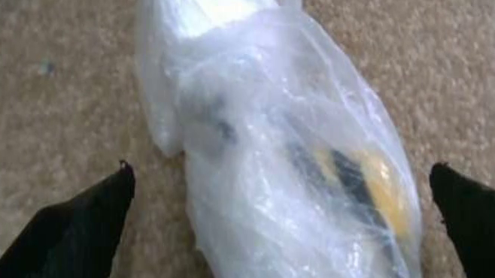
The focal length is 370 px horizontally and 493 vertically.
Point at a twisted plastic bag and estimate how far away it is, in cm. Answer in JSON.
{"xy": [303, 207], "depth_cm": 6.9}
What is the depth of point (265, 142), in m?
0.075
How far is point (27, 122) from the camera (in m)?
0.153
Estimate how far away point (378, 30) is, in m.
0.180
